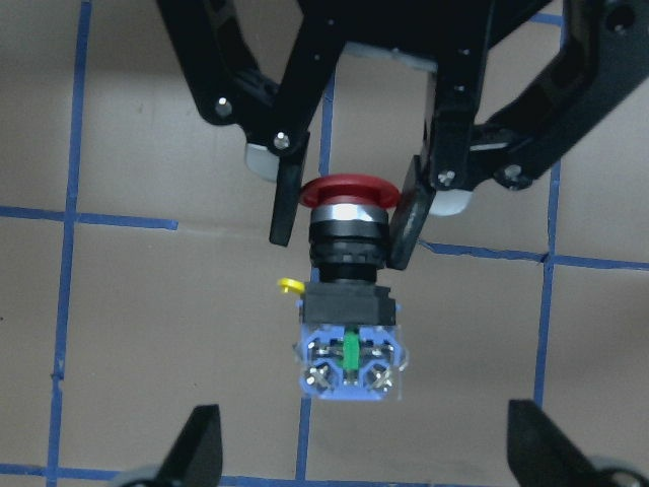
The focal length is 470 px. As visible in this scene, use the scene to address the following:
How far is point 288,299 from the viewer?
1.524 feet

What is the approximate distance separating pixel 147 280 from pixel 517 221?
37.5 centimetres

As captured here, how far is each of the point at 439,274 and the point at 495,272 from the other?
5.8cm

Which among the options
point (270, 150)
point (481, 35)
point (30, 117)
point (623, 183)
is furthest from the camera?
point (623, 183)

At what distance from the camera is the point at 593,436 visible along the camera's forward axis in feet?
1.595

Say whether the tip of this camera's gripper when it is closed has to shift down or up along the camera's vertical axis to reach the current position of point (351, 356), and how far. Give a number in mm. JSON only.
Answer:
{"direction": "up", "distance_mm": 23}

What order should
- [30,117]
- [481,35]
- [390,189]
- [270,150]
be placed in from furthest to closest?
[30,117] > [390,189] > [270,150] > [481,35]

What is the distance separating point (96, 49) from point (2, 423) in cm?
37.2

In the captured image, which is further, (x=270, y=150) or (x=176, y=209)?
(x=176, y=209)

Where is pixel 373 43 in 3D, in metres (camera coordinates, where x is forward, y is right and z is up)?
(0.122, 0.011, 0.052)

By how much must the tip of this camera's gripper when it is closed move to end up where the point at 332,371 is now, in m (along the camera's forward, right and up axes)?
(-0.009, -0.010, 0.018)

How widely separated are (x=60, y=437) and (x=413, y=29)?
499 millimetres

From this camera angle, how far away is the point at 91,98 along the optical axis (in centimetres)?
45.1

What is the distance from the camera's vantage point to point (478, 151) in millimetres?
144

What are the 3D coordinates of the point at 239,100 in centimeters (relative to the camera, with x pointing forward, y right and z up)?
(13.8, -2.7, 4.1)

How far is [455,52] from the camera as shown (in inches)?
4.66

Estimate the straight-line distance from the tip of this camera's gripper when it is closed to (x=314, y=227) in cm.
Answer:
6.7

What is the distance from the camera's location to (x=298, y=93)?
0.436 ft

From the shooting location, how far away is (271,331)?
1.521ft

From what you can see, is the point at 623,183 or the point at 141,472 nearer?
the point at 141,472

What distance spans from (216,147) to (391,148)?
0.174 m

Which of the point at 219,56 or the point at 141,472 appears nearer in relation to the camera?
the point at 219,56

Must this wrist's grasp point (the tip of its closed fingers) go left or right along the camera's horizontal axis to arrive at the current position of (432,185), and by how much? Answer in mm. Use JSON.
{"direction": "right", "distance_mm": 21}

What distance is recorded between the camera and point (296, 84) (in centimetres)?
13.1

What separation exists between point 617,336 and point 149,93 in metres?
0.535

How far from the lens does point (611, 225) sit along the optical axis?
0.487 meters

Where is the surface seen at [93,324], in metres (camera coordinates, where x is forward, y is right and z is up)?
(0.452, -0.229, -0.081)
